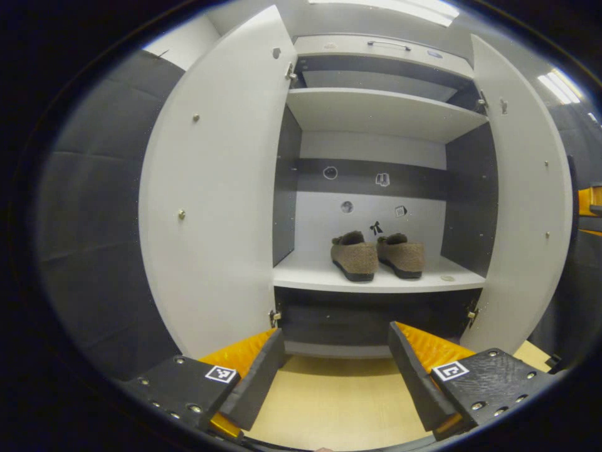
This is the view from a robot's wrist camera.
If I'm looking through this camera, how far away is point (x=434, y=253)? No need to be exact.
roughly 33 cm
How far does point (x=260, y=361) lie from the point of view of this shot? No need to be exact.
roughly 9 cm
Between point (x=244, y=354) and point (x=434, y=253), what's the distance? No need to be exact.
roughly 39 cm
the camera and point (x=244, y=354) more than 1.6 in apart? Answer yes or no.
yes
